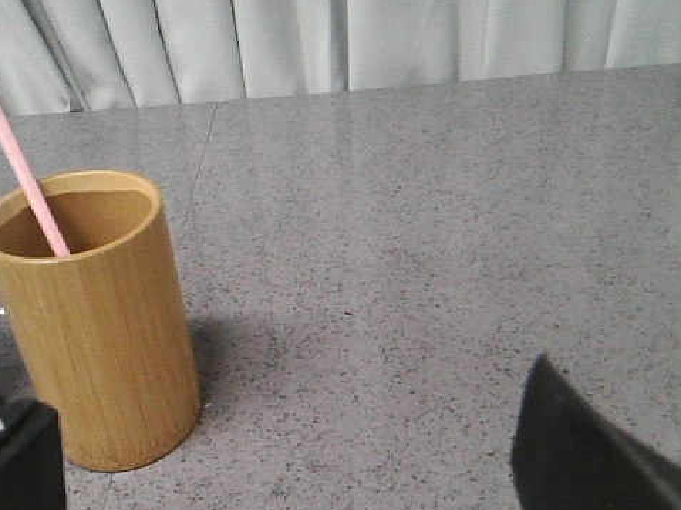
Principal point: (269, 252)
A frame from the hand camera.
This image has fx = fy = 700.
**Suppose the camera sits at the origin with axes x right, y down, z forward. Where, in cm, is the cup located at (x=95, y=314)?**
[-7.4, 2.7, 29.9]

